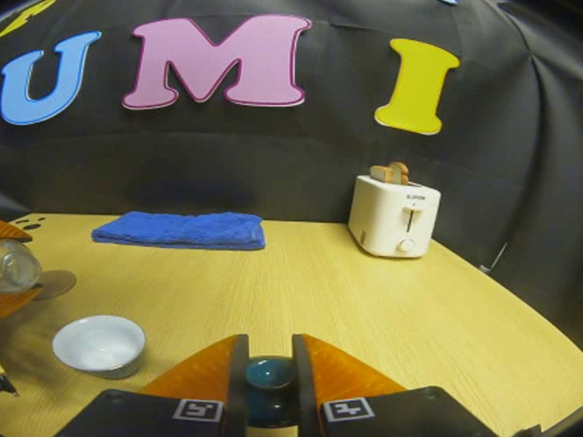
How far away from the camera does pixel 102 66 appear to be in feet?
1.521

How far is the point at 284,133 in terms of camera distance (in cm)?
60.2

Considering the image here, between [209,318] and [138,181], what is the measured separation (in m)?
0.476

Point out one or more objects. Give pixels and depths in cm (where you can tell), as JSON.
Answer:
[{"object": "tilted bottle", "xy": [6, 264]}, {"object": "round brown coaster", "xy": [55, 284], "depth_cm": 31.2}, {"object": "white toaster", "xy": [392, 215], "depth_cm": 49.6}, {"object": "wooden table", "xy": [364, 308], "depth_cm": 35.5}, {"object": "teal teacup lid", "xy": [268, 391], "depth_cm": 9.4}, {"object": "folded blue towel", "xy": [178, 229], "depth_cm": 56.6}]

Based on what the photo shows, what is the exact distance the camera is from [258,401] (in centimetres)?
9.1

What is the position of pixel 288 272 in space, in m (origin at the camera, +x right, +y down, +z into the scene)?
(-0.004, 0.100, 0.454)

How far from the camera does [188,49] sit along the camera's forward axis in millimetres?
489

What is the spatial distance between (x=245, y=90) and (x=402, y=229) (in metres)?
0.452

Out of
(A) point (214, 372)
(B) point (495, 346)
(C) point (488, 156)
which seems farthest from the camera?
(C) point (488, 156)

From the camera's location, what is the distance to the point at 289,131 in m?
0.600

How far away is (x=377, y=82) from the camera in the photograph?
55.8cm

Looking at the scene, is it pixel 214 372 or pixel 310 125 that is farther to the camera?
pixel 310 125

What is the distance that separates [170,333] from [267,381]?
22.0 cm

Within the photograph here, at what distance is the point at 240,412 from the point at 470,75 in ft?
2.781

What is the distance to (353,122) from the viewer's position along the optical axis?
0.599 metres

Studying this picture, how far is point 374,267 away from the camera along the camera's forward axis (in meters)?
0.496

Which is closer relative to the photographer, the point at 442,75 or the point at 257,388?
the point at 257,388

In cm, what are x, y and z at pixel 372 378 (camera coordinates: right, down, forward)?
(3.3, 6.9, 8.9)
